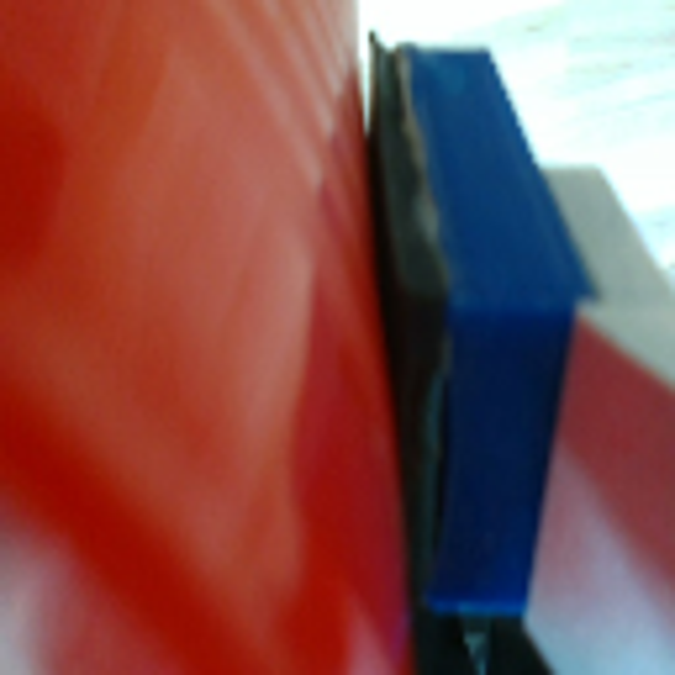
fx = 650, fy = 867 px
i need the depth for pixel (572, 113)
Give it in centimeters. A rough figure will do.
roughly 36 centimetres
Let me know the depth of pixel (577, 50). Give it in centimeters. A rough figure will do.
roughly 35 centimetres
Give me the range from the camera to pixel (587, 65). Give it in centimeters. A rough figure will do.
roughly 35 centimetres
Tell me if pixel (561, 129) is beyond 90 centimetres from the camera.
no
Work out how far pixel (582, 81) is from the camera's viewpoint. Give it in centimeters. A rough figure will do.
roughly 35 centimetres
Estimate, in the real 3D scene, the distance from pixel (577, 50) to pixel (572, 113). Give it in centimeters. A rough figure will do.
roughly 3 centimetres
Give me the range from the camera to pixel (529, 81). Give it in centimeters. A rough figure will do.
roughly 36 centimetres
